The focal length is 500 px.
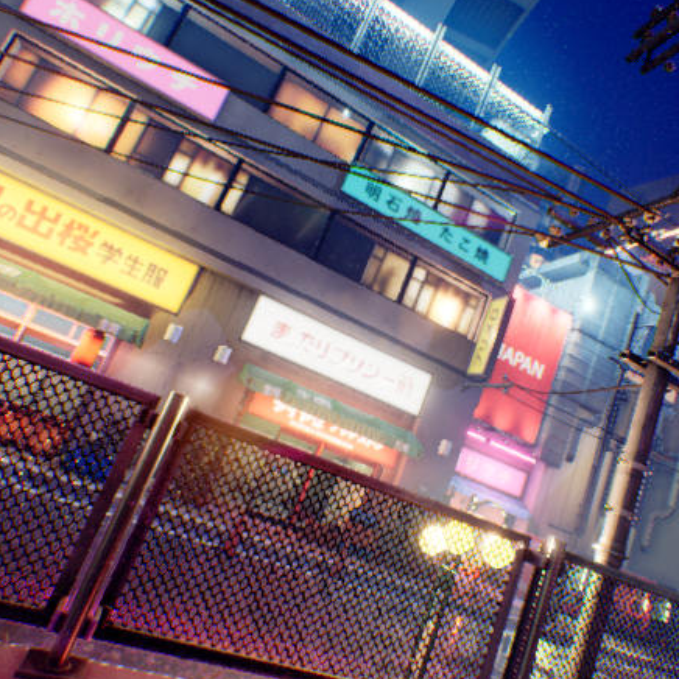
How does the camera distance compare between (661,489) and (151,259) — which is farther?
(661,489)

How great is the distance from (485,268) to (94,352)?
10.9 meters

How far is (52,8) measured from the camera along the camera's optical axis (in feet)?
39.3

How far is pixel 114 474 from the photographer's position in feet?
8.26

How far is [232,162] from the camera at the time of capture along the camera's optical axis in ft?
45.0

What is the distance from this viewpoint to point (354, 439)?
13696mm

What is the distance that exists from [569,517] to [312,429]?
1089 centimetres

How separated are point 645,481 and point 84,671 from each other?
1920cm

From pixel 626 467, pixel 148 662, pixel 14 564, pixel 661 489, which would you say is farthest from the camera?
pixel 661 489

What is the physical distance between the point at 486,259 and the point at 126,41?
11.0 m

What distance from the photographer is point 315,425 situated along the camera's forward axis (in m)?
13.4

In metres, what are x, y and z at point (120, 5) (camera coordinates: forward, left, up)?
(13.19, 5.50, 8.44)

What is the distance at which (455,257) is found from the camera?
1483 centimetres

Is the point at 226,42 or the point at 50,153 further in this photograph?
the point at 226,42

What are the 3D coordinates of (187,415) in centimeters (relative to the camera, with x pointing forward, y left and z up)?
(265, 79, -40)

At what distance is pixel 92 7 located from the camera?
40.2 ft

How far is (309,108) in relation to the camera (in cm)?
1455

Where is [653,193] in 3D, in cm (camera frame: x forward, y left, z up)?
(7217, -4681, 2164)

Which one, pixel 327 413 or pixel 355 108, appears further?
pixel 355 108

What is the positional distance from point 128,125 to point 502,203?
10.8 m

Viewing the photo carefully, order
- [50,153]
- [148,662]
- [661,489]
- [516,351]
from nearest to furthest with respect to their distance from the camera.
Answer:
[148,662] → [50,153] → [516,351] → [661,489]

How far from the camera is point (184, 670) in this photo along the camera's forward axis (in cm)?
498

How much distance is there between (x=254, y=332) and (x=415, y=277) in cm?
526
